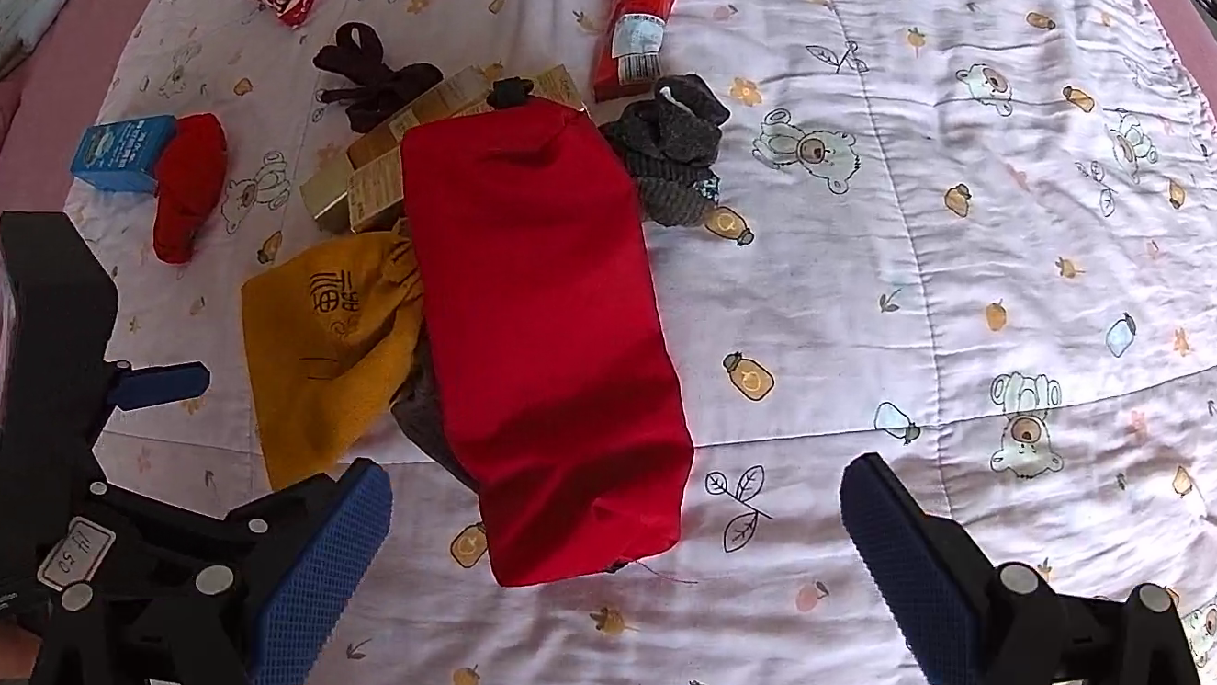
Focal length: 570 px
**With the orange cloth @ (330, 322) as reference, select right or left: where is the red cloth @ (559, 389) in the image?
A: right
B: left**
A: right

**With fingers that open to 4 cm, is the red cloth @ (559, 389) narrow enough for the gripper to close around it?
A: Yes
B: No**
B: No

